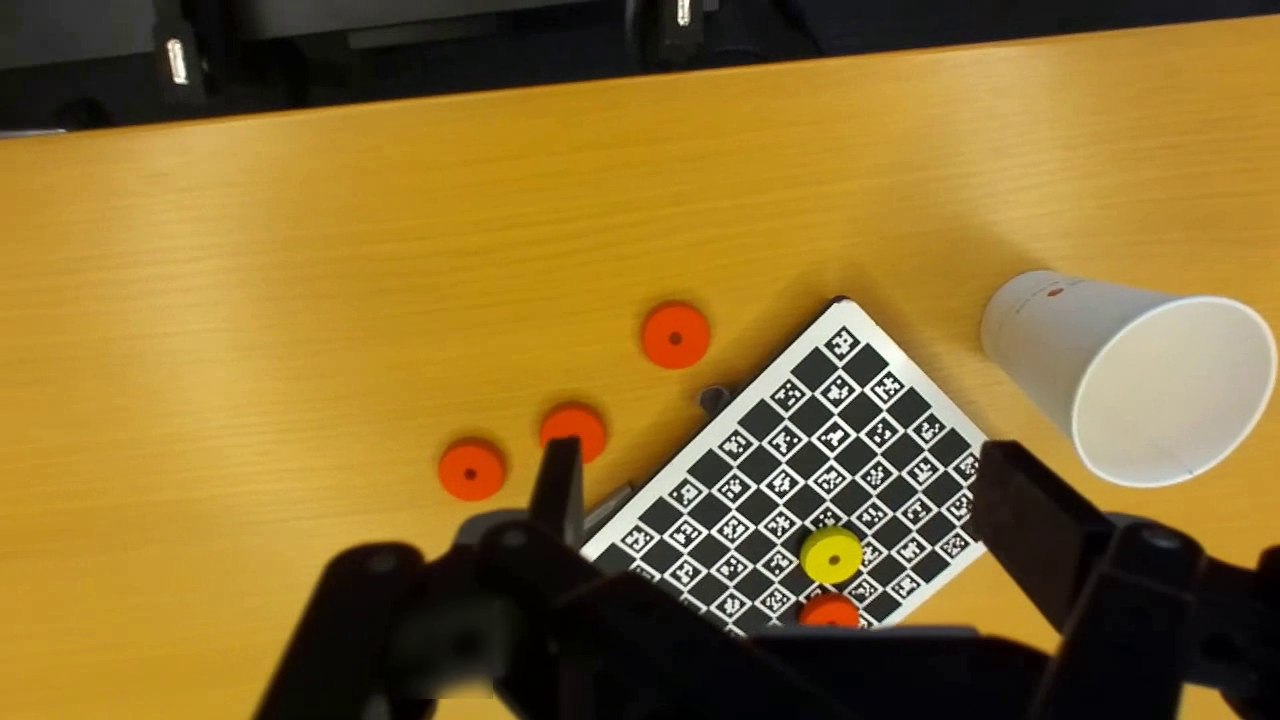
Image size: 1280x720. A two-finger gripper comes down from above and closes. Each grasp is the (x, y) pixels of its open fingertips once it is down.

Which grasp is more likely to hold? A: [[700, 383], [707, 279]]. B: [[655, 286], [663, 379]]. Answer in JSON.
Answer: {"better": "B", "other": "blocked"}

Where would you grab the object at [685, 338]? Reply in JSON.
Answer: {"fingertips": [[623, 349], [724, 315]]}

